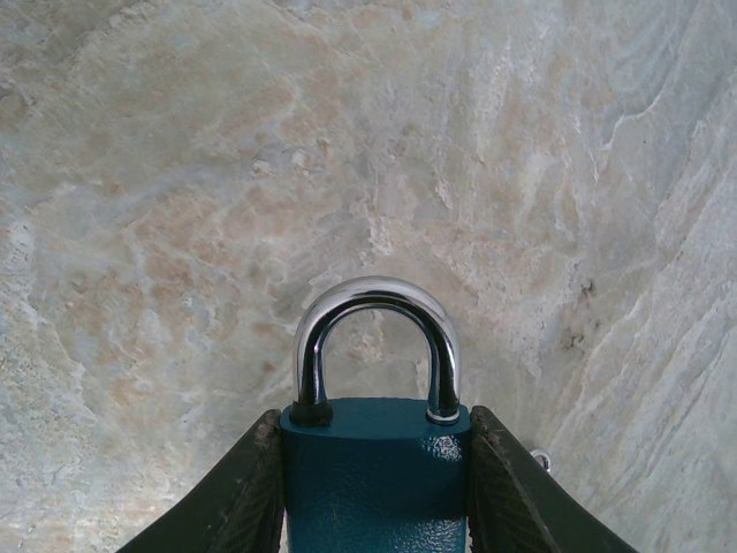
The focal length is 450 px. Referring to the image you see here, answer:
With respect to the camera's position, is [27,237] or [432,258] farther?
[432,258]

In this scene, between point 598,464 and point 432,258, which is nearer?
point 432,258

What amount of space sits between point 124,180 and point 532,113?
20.0 centimetres

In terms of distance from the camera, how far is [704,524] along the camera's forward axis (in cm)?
37.2

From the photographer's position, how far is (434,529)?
86mm

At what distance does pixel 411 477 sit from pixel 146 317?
0.129 m

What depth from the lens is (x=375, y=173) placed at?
20.4 cm

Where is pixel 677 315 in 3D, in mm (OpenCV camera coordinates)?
(222, 26, 320)

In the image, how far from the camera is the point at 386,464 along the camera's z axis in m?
0.081

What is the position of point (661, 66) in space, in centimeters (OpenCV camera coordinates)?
(18.6, -13.4, 28.1)

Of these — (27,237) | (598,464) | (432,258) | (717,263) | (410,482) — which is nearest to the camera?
(410,482)

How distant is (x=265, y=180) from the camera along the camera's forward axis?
0.601ft

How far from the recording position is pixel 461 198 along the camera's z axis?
0.743 feet

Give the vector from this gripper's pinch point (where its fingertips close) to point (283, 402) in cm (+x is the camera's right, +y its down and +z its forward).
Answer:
(-3.8, 2.1, 10.2)

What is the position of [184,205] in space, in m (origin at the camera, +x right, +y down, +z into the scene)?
(-0.069, -0.028, 0.171)

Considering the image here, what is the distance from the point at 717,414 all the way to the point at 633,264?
17.6 cm

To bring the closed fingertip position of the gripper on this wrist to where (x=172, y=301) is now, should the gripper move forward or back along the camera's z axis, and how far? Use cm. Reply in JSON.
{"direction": "forward", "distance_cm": 7.8}

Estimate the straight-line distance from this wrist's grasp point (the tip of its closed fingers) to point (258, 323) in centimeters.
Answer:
10.5

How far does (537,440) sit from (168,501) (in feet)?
0.670

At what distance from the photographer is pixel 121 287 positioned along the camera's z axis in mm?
165

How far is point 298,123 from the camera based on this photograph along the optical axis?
0.186 m

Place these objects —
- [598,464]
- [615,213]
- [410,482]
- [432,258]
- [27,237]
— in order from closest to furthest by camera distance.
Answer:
1. [410,482]
2. [27,237]
3. [432,258]
4. [615,213]
5. [598,464]

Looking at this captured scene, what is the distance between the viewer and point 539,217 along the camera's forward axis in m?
0.251

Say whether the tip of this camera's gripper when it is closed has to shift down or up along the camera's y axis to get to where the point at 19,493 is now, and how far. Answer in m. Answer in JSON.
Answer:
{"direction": "down", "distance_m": 0.043}

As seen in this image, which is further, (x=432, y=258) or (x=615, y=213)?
(x=615, y=213)

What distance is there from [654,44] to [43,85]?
0.323 metres

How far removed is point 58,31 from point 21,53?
0.014m
